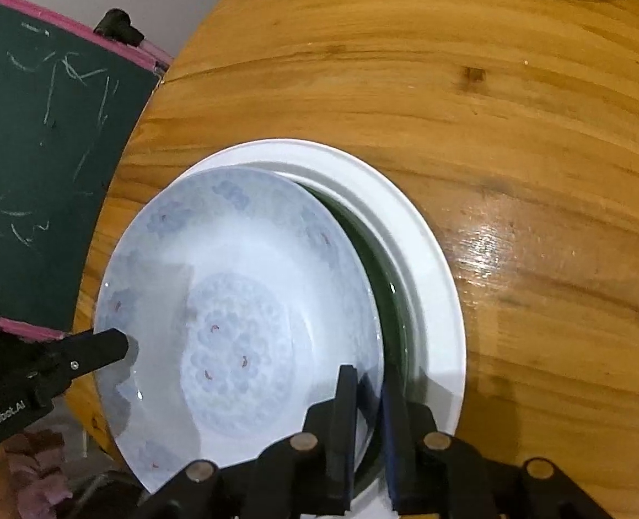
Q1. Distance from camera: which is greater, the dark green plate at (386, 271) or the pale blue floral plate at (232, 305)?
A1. pale blue floral plate

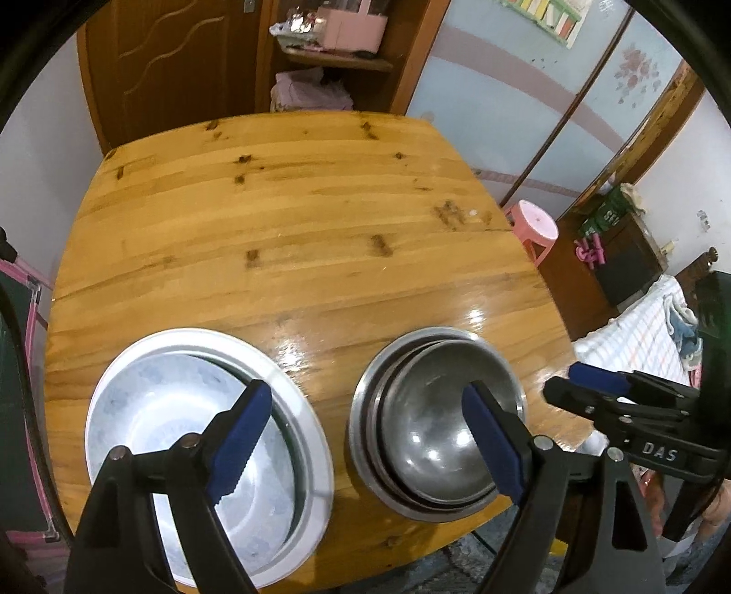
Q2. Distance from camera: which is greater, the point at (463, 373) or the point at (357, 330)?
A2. point at (357, 330)

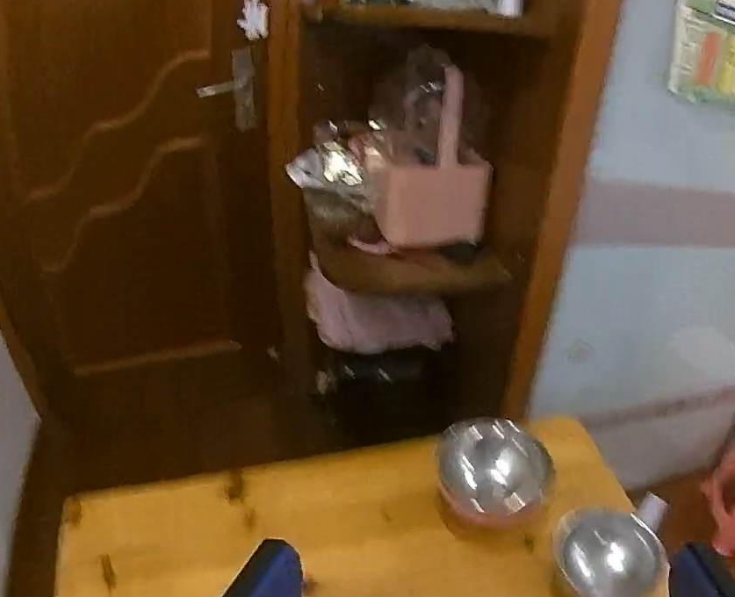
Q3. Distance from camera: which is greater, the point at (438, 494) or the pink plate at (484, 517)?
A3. point at (438, 494)

